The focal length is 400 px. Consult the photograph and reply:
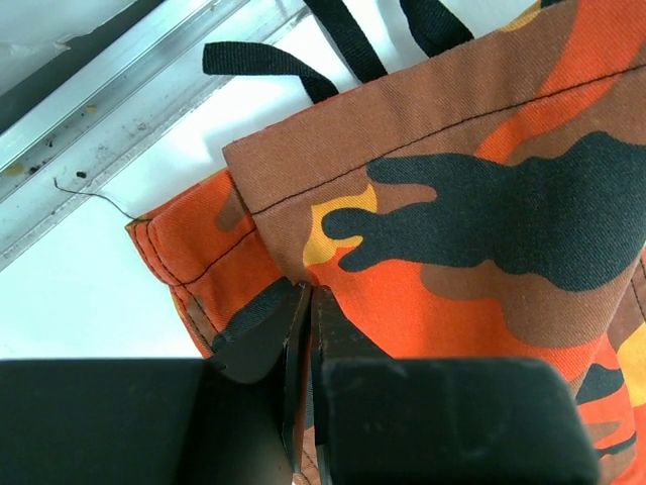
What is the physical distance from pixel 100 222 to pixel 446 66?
5.00 inches

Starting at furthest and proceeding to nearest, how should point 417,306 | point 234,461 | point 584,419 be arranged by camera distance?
1. point 584,419
2. point 417,306
3. point 234,461

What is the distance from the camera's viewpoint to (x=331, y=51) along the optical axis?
0.449 feet

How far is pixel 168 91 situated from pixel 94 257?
0.081 metres

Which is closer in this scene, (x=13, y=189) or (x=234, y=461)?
(x=234, y=461)

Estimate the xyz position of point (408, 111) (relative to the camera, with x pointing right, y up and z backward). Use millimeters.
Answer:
(27, 45, -129)

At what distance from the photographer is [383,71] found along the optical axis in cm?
14.0

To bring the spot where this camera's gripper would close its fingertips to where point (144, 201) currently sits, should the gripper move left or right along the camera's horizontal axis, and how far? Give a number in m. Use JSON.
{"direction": "left", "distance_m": 0.057}

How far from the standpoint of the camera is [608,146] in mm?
105

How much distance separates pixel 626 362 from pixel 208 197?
0.203 m

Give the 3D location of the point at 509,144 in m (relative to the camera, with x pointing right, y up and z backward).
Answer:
(0.057, 0.032, -0.123)

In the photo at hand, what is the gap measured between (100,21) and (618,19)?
0.611 ft

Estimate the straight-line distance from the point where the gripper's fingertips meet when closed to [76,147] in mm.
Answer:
123

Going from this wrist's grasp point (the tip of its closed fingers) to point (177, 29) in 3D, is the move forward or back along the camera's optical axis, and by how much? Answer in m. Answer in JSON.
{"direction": "forward", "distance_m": 0.022}

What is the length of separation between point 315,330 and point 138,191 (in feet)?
0.272

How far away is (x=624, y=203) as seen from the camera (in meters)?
0.106

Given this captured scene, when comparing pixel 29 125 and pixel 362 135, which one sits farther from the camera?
pixel 29 125

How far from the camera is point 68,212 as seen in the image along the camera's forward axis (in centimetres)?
13.6

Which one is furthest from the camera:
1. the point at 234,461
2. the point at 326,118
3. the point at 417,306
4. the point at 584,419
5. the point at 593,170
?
the point at 584,419

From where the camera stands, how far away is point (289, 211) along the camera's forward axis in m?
0.132

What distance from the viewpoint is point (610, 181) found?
0.348 ft

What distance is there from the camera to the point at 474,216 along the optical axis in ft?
0.444

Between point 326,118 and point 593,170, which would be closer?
point 593,170

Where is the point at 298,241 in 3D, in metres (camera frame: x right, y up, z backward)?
(-0.010, 0.002, -0.137)

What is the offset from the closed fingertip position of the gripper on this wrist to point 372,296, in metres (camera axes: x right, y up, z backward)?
(0.024, -0.002, -0.002)

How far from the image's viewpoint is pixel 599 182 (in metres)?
0.107

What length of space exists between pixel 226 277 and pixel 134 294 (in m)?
0.036
